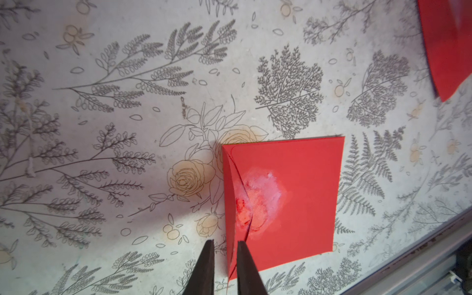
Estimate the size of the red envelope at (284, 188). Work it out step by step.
Physical size ≈ 10.7 cm
Opposite edges: (283, 141), (288, 262)
Size in pixels = √((288 − 283)² + (262 − 141)²) = 121 px
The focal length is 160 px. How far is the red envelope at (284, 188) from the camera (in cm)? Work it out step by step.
Depth = focal length × physical size / size in pixels = 160 × 10.7 / 121 = 14.1 cm
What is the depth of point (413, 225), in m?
0.194
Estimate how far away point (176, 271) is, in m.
0.129
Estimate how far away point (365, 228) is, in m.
0.175
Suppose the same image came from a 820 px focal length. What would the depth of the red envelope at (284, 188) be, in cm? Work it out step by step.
Depth = focal length × physical size / size in pixels = 820 × 10.7 / 121 = 72.5 cm
